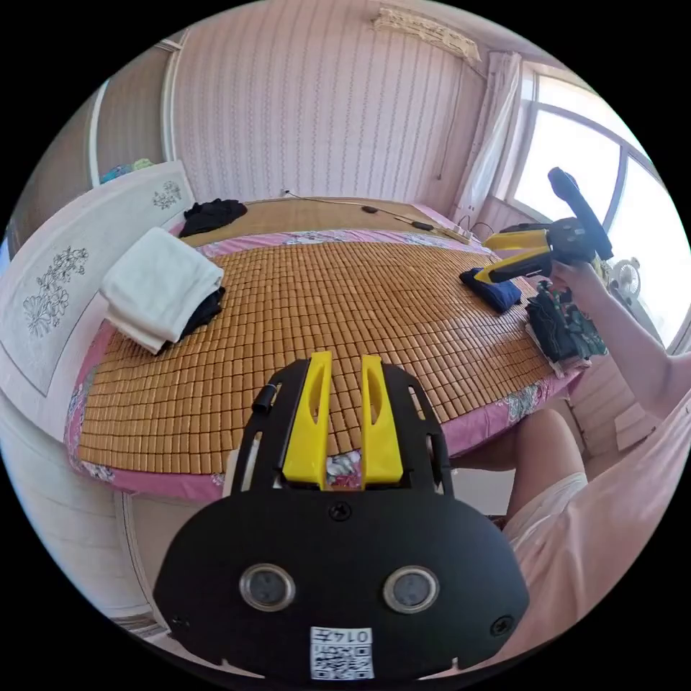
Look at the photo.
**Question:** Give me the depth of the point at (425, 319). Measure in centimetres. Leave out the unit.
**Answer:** 66.0

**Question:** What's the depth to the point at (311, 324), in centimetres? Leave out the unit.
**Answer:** 58.5

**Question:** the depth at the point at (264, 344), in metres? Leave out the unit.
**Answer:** 0.522

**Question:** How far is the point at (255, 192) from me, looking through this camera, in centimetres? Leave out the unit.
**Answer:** 145.9

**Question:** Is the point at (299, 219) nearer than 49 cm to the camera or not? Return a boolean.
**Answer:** false

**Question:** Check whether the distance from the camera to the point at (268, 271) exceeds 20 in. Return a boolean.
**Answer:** true

